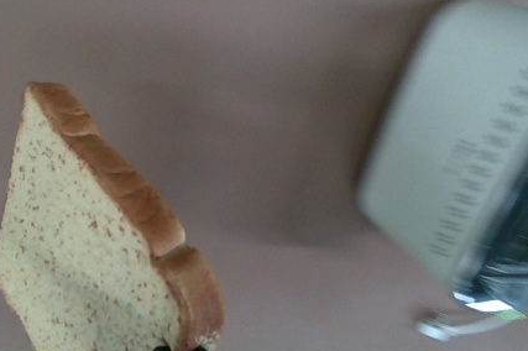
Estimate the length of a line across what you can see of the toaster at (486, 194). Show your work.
Real size ≈ 25.0 cm
Endpoints: (463, 303), (527, 9)
Size in the image = √((527 − 463)² + (303 − 9)²) = 301 px
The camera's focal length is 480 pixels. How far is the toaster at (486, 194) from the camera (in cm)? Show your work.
Depth = focal length × real size / size in the image = 480 × 25.0 / 301 = 39.9 cm
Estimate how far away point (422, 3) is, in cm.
45.2
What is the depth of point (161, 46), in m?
0.401
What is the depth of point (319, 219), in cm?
55.0
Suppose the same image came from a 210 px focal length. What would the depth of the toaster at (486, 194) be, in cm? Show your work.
Depth = focal length × real size / size in the image = 210 × 25.0 / 301 = 17.4 cm
